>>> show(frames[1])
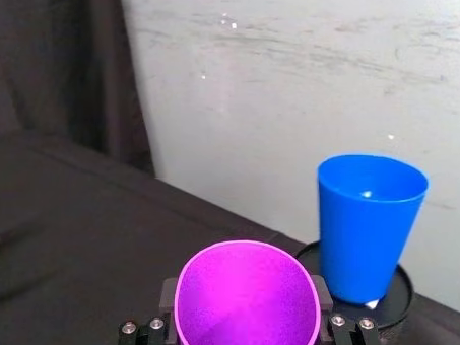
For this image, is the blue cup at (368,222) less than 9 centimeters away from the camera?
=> Nope
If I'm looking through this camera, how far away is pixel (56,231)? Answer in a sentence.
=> The camera sees pixel (56,231) at a depth of 48.5 centimeters.
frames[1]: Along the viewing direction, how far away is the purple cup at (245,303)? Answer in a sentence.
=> The purple cup at (245,303) lies at roughly 17.1 centimeters from the camera.
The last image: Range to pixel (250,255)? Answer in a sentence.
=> The photo places pixel (250,255) at a depth of 16.5 centimeters.
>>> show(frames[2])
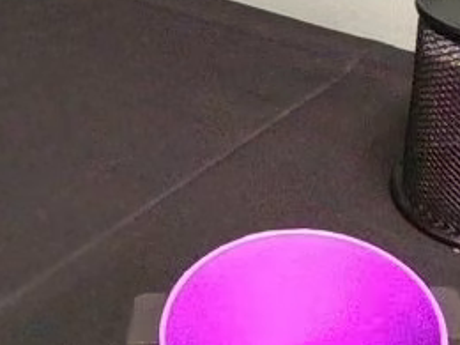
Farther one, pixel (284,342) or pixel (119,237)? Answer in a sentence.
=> Depth comparison of pixel (284,342) and pixel (119,237): the farther is pixel (119,237).
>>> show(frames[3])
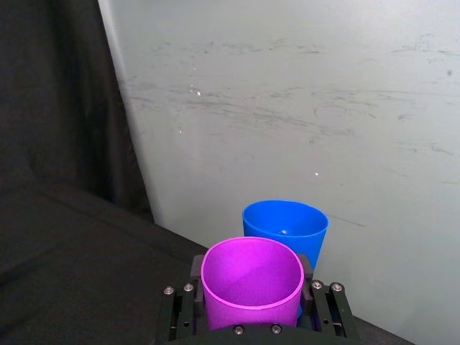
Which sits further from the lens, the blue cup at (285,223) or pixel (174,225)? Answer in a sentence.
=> In terms of distance to the camera, between pixel (174,225) and the blue cup at (285,223) the larger belongs to pixel (174,225).
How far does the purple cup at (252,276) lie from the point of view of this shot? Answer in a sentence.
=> Seen from the camera, the purple cup at (252,276) lies at a depth of 16.8 centimeters.
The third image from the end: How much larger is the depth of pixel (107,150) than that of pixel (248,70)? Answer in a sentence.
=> Relative to pixel (248,70), pixel (107,150) is further back by 16.2 centimeters.
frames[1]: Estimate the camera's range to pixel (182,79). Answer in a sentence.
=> Pixel (182,79) lies at roughly 89.6 centimeters from the camera.
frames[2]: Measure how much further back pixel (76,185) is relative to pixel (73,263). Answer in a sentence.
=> The front-to-back separation from pixel (73,263) back to pixel (76,185) is 4.7 centimeters.
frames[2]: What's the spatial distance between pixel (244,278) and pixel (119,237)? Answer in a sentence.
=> The distance of pixel (244,278) from pixel (119,237) is about 15.5 centimeters.
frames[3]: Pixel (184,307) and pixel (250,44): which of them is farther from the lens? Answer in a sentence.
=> When pixel (184,307) and pixel (250,44) are compared by camera distance, the farther is pixel (250,44).
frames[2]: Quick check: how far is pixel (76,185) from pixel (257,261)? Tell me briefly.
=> Straight-line distance, pixel (76,185) to pixel (257,261): 19.9 centimeters.
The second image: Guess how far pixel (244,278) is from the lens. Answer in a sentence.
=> In camera coordinates, pixel (244,278) has a depth of 16.7 centimeters.
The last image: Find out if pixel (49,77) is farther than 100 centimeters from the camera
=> Nope
